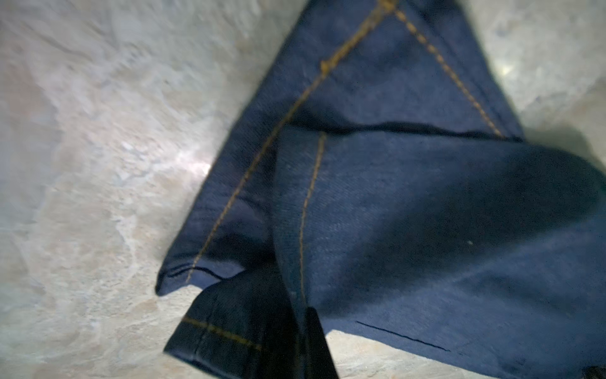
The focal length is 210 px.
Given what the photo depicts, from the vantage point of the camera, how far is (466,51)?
0.066m

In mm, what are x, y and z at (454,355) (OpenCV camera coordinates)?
(185, 178, 251)

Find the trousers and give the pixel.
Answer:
[426,213]

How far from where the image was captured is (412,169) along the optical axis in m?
0.083

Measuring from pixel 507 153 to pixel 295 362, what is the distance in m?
0.109

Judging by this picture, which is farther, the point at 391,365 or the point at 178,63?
the point at 391,365

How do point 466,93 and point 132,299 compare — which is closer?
point 466,93

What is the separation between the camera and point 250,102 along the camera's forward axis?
72 millimetres

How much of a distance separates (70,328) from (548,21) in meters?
0.297

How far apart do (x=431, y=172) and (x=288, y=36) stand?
0.070 metres

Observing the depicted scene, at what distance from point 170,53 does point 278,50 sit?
0.032m

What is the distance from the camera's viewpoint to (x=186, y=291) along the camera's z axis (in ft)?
0.457

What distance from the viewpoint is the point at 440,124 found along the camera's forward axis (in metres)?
0.077

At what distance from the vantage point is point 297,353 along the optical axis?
7.1 centimetres

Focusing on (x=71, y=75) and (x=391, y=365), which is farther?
(x=391, y=365)

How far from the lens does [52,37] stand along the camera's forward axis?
59mm

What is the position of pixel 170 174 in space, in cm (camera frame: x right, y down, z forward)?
(-5.2, -0.8, 8.7)

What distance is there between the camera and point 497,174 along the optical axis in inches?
3.52
